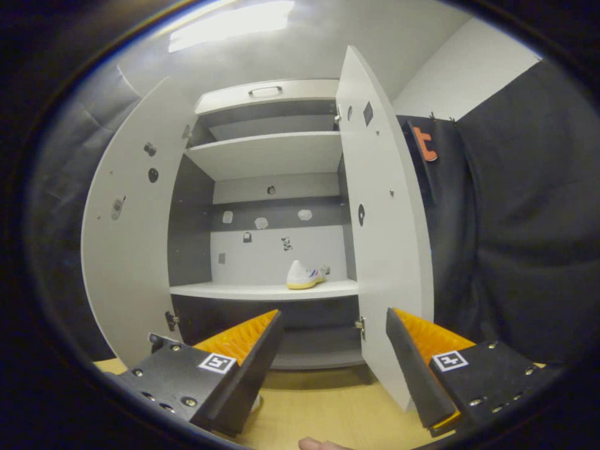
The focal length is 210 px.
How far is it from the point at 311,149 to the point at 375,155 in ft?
1.244

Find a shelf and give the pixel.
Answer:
(264, 290)

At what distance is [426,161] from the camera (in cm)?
85.5

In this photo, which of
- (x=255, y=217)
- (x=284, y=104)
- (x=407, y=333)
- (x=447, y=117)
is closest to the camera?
(x=407, y=333)

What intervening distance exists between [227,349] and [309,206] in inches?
26.44

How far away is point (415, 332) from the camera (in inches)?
3.62

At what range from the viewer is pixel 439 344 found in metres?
0.071

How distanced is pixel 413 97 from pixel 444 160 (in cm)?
113.9

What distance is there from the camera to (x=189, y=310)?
47.8 centimetres

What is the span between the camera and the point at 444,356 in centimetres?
5.3

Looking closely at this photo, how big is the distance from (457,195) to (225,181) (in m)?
1.111

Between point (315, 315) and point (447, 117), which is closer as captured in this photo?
point (315, 315)

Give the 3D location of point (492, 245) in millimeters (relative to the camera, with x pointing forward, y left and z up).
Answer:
(658, -959, -113)

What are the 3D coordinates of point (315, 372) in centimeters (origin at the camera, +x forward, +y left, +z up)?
(43.6, -2.0, -48.6)

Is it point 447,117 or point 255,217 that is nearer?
point 255,217

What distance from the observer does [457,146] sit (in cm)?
83.5

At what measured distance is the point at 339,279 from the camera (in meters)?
0.676

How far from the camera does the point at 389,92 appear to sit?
157.9 cm
